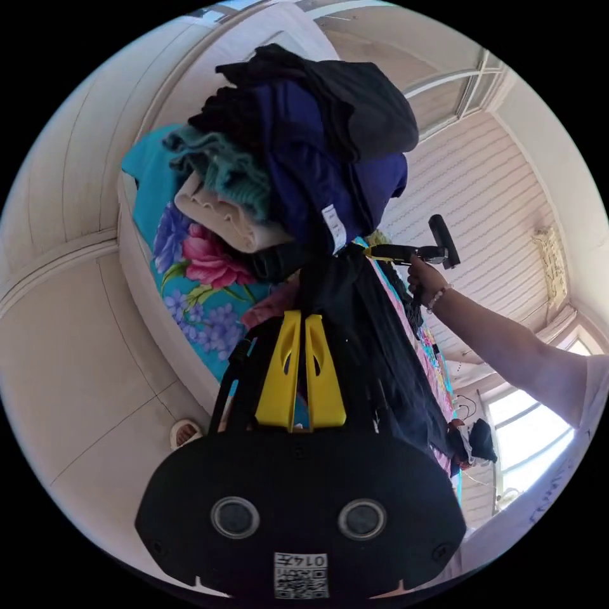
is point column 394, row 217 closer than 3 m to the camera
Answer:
Yes.
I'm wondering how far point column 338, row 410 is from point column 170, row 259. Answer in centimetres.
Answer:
Approx. 29.0 cm.
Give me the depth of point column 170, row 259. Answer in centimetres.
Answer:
Approx. 21.6 cm.
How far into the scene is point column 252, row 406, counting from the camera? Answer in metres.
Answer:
Approx. 0.064 m.
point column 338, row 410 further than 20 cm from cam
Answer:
No.
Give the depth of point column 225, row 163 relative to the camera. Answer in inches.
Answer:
Approx. 5.4 in.
